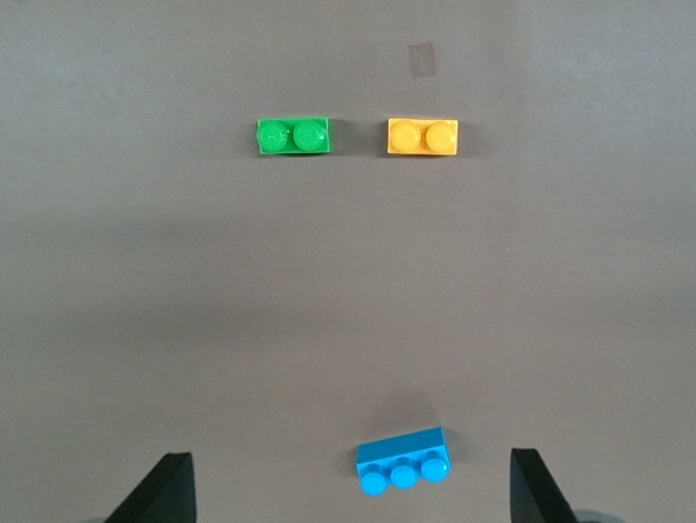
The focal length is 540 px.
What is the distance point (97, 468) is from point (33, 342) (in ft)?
0.511

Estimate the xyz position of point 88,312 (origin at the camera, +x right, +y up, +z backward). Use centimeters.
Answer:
(-26.7, -5.3, -57.1)

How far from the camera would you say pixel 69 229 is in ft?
1.813

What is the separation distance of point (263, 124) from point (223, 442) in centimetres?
34.5

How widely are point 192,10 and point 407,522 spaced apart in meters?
0.577

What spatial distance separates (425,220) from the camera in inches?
20.69

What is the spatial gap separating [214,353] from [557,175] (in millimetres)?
394

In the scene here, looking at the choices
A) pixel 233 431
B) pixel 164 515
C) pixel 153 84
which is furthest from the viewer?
pixel 233 431

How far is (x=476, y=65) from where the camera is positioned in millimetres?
490

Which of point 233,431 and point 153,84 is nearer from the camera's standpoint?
point 153,84

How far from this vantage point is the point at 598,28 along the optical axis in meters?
0.474

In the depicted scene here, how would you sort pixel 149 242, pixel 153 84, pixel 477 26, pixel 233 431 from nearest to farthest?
pixel 477 26, pixel 153 84, pixel 149 242, pixel 233 431

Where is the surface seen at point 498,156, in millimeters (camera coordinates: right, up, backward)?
(146, 101, -507)

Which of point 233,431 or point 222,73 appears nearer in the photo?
point 222,73

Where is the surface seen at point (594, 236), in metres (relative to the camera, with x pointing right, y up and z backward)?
(0.247, 0.025, -0.516)

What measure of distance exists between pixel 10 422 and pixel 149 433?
150 millimetres

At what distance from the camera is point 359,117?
1.669ft

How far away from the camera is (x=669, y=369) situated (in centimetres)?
54.1

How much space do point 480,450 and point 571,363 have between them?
0.138 meters

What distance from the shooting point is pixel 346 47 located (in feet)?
1.625

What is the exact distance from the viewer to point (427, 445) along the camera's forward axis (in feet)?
1.805

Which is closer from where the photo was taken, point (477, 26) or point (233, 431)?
point (477, 26)

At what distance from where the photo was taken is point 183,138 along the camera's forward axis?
525 millimetres
